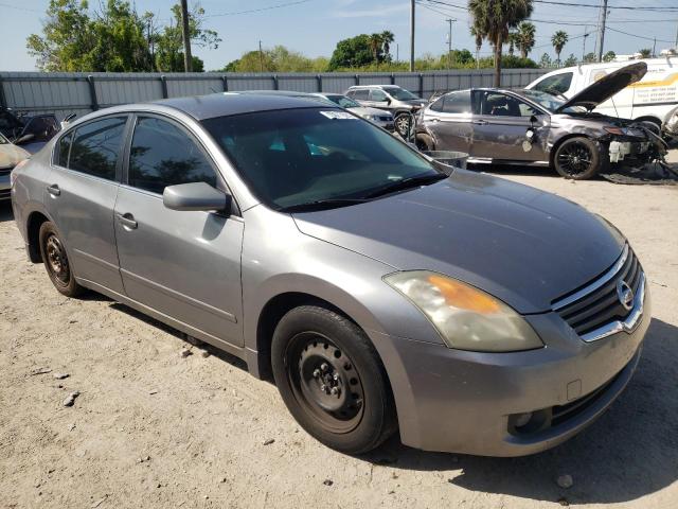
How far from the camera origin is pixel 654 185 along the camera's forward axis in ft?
29.8

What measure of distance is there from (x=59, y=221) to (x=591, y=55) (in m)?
69.1

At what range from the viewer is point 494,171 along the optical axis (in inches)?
444

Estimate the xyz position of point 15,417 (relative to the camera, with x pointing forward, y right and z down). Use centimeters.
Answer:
(316, -181, 91)

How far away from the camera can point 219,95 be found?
386 cm

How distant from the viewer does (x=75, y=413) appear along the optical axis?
10.4 ft

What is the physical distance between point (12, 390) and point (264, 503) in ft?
6.47

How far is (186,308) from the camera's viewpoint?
3.27 metres

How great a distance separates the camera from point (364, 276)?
2.38m

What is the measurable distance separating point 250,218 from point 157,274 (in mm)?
890

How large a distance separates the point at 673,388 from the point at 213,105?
10.3 ft

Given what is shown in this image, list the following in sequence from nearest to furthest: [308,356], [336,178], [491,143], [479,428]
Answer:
[479,428]
[308,356]
[336,178]
[491,143]

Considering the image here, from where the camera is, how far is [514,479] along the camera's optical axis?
2.48 meters

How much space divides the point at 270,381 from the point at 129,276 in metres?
1.23

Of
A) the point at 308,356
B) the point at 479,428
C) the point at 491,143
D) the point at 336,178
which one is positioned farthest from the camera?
the point at 491,143

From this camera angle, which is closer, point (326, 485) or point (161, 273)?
point (326, 485)

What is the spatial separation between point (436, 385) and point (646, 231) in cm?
515

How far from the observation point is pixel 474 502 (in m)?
2.37

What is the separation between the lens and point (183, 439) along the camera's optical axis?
2885mm

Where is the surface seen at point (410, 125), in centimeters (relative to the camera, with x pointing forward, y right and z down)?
(1144, 145, -260)

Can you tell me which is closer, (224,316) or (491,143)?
(224,316)

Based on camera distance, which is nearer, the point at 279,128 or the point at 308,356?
the point at 308,356

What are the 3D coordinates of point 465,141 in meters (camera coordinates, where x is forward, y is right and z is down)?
(10.59, 2.37, -2.11)
